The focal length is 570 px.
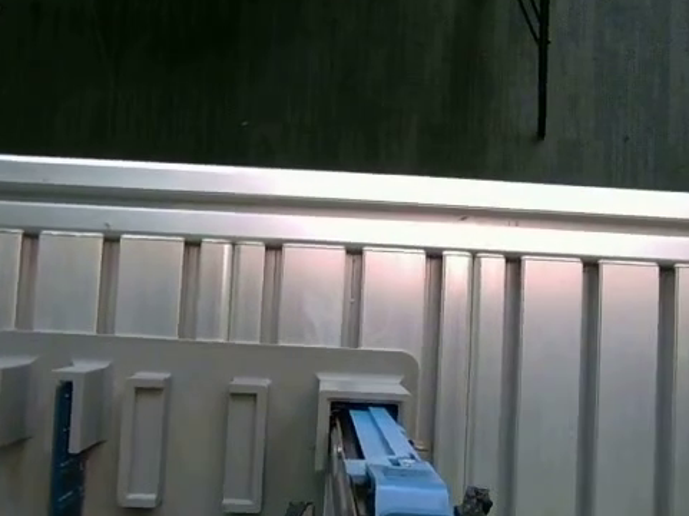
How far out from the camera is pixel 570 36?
3.816ft

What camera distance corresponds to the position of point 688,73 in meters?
1.167

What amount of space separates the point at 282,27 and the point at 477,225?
3.193ft

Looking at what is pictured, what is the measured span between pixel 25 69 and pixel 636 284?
1.195 metres

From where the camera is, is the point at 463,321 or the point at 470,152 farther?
the point at 470,152

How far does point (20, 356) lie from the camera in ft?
0.858

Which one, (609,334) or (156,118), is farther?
(156,118)

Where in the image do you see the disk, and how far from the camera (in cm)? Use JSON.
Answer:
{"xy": [394, 486], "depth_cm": 12.3}

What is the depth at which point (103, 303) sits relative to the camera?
10.80 inches

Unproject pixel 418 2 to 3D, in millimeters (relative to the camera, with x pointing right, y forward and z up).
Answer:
(149, 1150, 510)

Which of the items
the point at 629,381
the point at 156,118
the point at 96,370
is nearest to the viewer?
the point at 96,370

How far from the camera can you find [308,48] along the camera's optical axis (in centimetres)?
113.2

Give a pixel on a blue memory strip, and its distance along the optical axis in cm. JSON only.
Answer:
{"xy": [63, 495], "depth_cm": 23.9}

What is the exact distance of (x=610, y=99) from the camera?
1.152 metres

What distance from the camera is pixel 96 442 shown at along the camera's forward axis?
253 mm

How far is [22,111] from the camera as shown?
3.632 ft

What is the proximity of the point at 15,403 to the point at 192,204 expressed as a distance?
0.121 metres

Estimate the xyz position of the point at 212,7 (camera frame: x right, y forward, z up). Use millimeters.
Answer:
(-259, 1133, 490)

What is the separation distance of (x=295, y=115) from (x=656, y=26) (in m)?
0.769
